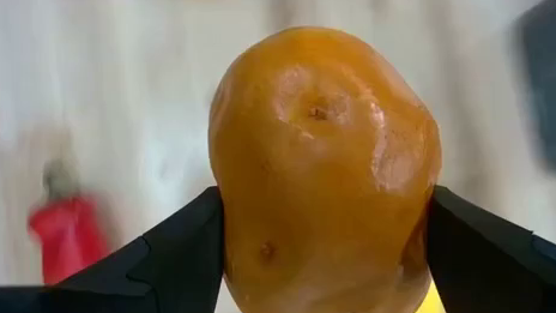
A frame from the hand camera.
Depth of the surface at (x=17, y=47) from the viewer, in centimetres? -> 25.3
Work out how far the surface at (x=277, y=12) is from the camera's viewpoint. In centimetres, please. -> 26.1
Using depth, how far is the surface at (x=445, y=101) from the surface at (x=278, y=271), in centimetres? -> 21.9
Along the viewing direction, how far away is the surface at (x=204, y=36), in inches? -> 10.2
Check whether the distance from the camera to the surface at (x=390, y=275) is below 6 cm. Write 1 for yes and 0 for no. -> 0
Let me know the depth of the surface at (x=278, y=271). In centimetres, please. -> 9.2
